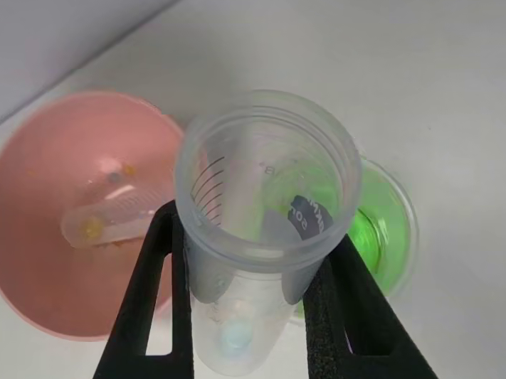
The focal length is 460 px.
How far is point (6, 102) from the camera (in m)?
0.361
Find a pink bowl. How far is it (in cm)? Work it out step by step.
Location: (97, 135)
Opposite edges: (24, 318), (114, 92)
Size in pixels = √((114 − 24)² + (318 − 92)²) = 243 px
Actual size ≈ 15.0 cm
Depth = focal length × actual size / size in pixels = 460 × 15.0 / 243 = 28.4 cm
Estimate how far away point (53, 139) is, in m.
0.304
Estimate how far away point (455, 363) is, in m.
0.286
